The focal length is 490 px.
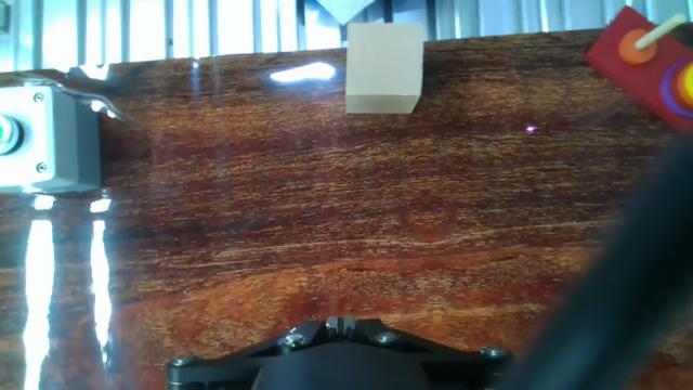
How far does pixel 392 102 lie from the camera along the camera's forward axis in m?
0.401

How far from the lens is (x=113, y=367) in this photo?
416 millimetres

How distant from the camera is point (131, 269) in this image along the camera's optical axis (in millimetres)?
424

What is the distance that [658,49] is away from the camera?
1.415 feet

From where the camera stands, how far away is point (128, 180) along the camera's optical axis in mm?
432

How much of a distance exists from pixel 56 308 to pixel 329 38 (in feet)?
1.097

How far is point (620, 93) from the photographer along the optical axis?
441mm

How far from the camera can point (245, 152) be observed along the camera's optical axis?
43.5cm

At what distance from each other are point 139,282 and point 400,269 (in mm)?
226

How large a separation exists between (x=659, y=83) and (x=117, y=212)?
48.7 cm

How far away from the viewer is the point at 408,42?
38.2 cm

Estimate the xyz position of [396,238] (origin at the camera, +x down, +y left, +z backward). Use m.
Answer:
(0.043, -0.041, -0.428)

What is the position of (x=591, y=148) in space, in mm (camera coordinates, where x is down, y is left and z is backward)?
(-37, -215, -437)

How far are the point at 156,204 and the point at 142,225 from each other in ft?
0.072

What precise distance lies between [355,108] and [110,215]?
0.232m

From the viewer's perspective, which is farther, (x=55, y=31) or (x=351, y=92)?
(x=55, y=31)

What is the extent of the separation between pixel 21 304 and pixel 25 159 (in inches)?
5.70

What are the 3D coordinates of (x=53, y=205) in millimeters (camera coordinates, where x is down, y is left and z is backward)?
(13, 259, -429)

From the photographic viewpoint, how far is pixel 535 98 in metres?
0.441

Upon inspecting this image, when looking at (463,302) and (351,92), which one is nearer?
(351,92)
